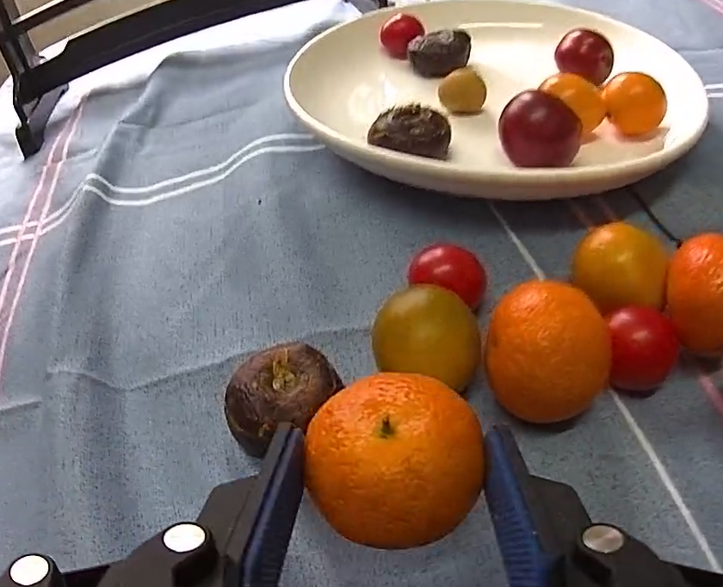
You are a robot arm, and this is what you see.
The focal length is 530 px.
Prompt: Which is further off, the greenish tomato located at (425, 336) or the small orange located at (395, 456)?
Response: the greenish tomato

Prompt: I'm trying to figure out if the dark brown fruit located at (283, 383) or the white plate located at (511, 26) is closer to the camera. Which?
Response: the dark brown fruit

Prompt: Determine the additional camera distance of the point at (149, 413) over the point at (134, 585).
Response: 127 mm

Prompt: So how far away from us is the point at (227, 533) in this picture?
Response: 83 mm

